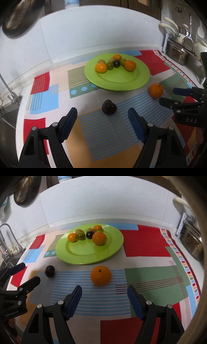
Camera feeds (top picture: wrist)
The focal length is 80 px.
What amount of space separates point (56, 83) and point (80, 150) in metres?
0.219

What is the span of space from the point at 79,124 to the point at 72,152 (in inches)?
2.49

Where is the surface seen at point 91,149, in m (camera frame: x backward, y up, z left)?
(-0.110, -0.111, 0.019)

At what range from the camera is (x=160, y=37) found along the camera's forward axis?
36.0cm

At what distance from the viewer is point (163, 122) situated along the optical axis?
12.9cm

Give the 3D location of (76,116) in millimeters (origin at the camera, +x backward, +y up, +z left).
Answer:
(-101, -41, 37)

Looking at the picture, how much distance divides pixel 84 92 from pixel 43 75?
0.208 metres

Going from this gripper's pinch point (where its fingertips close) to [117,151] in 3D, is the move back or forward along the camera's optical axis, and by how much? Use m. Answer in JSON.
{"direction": "back", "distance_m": 0.026}

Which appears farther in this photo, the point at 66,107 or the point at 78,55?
the point at 78,55

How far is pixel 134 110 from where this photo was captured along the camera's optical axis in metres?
0.095

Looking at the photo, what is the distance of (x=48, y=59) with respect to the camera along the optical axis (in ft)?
0.830

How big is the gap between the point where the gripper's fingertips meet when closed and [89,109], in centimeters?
5.1

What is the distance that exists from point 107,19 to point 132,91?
28.9 cm

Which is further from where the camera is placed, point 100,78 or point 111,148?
point 100,78

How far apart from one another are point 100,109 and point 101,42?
272mm

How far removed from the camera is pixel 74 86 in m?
0.222

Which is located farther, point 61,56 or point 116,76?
point 61,56

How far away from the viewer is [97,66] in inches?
9.37

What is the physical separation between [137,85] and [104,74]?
10.6cm

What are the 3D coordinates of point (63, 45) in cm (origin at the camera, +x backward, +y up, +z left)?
(-24.5, 16.2, 15.0)

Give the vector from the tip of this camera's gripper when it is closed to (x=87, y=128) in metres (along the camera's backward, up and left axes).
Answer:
(-0.009, -0.045, 0.030)

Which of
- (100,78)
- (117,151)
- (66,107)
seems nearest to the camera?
(117,151)

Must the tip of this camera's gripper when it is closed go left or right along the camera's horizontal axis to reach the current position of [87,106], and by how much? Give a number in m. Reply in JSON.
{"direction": "left", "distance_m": 0.033}

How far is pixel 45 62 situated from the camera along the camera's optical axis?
253 mm

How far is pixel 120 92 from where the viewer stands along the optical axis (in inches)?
7.87

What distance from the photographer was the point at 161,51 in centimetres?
43.7

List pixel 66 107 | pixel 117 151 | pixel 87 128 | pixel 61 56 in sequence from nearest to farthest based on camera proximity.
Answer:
pixel 117 151 < pixel 87 128 < pixel 66 107 < pixel 61 56
